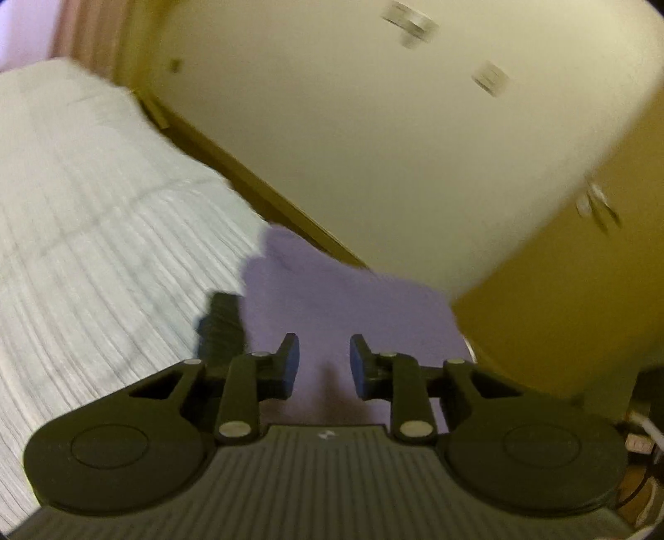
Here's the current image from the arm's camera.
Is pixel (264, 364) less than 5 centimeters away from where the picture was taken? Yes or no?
no

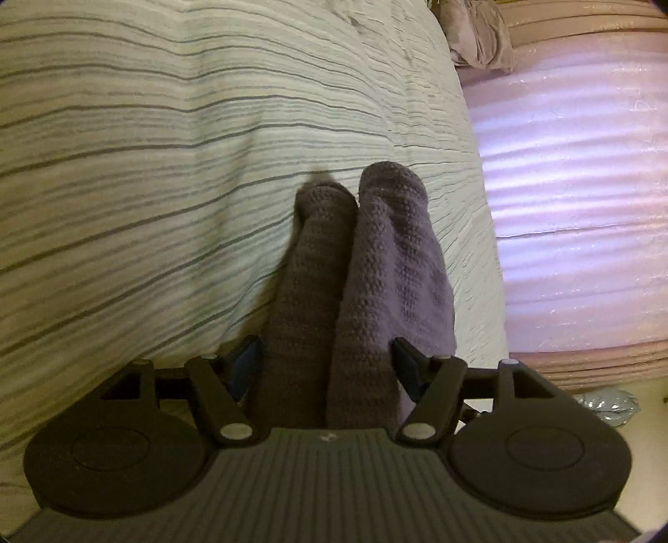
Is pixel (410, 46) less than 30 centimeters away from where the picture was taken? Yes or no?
no

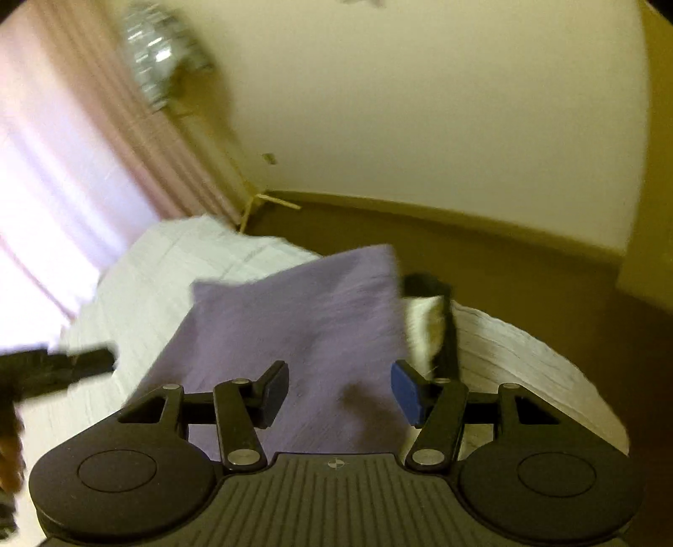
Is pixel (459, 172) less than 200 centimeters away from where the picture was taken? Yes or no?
yes

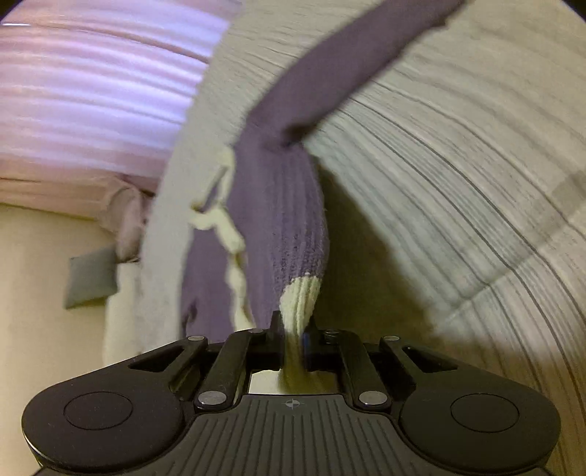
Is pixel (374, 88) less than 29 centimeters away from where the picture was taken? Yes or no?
yes

